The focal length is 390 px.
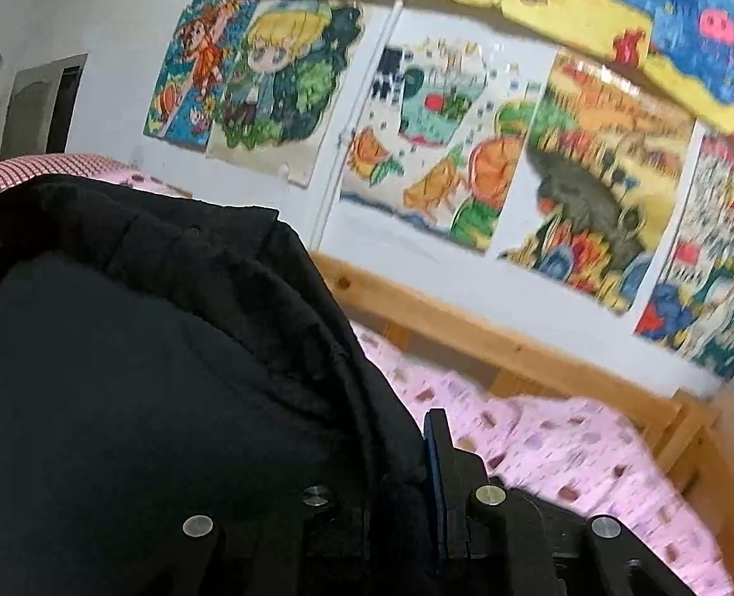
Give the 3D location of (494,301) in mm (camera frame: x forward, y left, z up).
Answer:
(581, -196, -5)

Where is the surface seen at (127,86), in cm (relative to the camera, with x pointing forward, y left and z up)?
(75.1, 62.7, 55.3)

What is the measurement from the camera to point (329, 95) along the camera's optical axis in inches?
23.30

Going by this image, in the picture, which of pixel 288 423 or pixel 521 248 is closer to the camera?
pixel 288 423

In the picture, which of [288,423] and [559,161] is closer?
[288,423]

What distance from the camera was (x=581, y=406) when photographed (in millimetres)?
377

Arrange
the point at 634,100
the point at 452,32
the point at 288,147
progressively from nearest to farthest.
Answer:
the point at 634,100 → the point at 452,32 → the point at 288,147

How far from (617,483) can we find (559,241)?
1.244 feet

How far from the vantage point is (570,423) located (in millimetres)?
342

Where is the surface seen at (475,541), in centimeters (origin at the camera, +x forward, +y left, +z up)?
(6.1, -2.0, -4.6)

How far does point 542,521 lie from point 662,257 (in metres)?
0.597

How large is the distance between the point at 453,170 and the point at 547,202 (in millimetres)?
150

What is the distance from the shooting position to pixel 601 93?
0.448 metres

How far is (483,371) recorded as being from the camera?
21.71 inches

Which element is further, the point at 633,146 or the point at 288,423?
the point at 633,146

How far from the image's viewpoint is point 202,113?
68.0 cm

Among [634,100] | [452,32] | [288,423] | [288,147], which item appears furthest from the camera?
[288,147]

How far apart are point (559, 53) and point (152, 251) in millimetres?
599

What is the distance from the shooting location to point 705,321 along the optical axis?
1.499 feet

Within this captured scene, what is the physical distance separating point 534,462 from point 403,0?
682 millimetres

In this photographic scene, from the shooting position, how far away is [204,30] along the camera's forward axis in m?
0.640

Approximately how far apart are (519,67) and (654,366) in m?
0.527

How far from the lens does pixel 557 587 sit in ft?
0.140
